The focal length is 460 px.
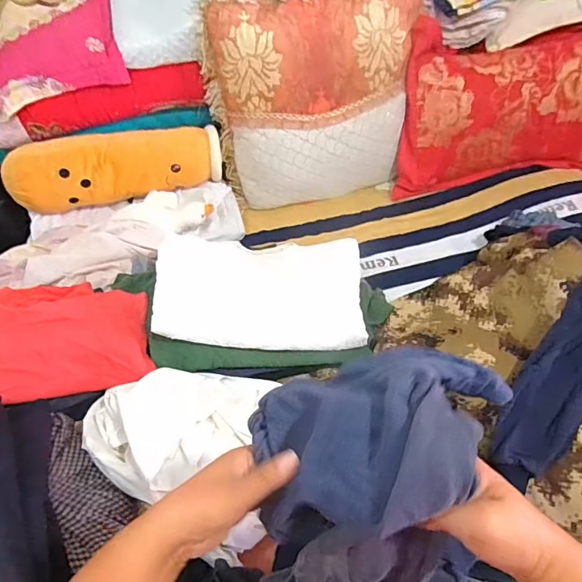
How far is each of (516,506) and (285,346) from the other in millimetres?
786

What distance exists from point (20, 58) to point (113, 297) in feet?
2.469

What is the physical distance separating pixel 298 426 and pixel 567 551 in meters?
0.202

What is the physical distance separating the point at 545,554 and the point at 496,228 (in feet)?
4.182

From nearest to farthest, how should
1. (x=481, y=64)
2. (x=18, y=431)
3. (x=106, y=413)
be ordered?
(x=18, y=431) < (x=106, y=413) < (x=481, y=64)

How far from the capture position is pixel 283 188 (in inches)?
61.17

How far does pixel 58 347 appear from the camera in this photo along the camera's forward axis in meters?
1.042

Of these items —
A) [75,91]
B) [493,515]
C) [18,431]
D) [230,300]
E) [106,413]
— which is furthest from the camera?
[75,91]

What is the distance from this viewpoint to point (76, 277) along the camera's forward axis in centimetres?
123.3

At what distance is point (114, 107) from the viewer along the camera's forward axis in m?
1.447

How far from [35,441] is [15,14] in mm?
1218

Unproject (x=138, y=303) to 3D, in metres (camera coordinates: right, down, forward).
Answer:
(-0.383, 0.038, 1.129)

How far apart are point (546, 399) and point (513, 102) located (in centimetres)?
106.7

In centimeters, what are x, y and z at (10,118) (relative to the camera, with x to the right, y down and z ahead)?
(-80.6, -48.1, 135.9)

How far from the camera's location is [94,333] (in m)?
1.072

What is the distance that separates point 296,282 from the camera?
116.6 centimetres

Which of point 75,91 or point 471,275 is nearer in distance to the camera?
point 471,275

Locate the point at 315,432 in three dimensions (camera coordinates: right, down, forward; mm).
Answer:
(18, 107, 330)

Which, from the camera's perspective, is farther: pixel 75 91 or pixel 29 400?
pixel 75 91

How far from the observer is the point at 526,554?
285 millimetres

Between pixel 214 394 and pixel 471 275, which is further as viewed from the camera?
pixel 471 275

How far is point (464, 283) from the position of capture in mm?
1200

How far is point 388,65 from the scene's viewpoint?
4.766 ft
